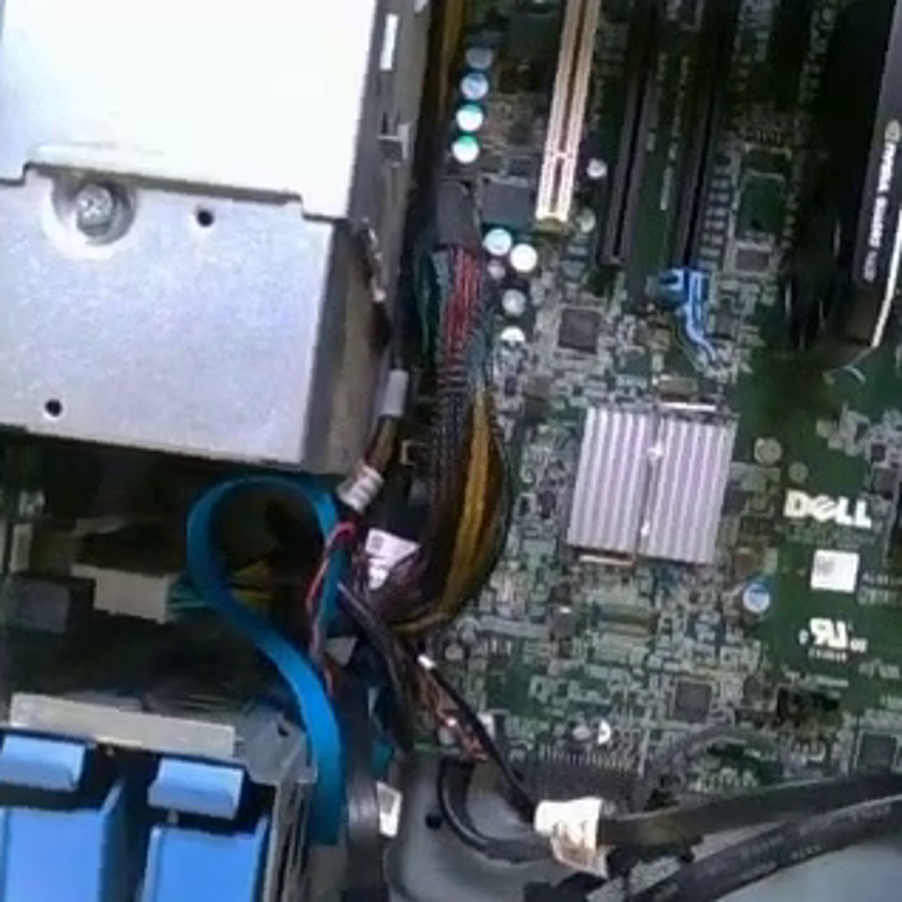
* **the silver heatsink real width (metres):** 0.04
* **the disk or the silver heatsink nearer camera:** disk
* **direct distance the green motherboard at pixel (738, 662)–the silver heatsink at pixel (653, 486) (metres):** 0.06
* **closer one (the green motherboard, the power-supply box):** power-supply box
